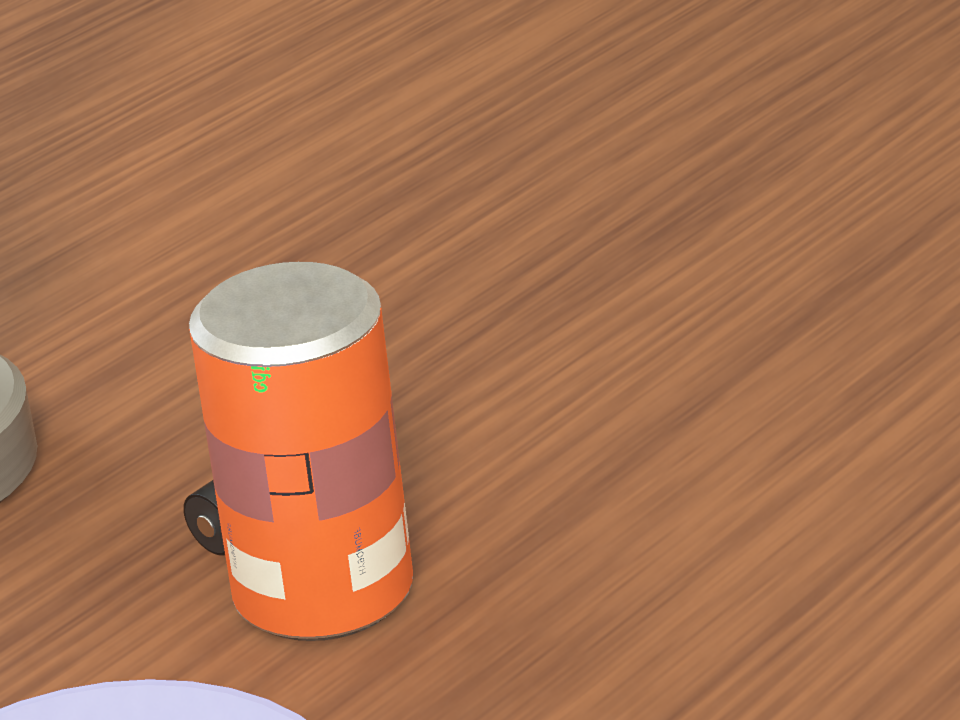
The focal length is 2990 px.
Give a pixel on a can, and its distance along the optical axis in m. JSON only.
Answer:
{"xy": [303, 449], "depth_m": 1.015}

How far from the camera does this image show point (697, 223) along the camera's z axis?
1.298 metres

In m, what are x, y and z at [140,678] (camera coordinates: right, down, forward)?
(-0.119, 0.112, 1.052)

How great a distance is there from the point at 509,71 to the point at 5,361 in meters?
0.360

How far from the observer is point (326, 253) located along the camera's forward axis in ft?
4.277

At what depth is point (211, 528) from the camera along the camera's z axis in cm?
110.4

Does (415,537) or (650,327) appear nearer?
(415,537)

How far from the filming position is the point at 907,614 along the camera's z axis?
1.045 metres

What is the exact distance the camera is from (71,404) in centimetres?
121.4

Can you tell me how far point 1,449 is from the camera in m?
1.143

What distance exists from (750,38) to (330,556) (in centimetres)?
50.4

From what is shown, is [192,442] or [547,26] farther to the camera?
[547,26]

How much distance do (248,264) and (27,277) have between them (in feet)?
0.321

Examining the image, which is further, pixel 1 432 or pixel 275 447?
pixel 1 432

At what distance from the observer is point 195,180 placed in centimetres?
137.4

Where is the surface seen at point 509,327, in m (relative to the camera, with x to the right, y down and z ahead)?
(0.012, -0.013, 1.236)

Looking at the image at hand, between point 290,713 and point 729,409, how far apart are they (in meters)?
0.259

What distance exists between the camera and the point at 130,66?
148.5 centimetres
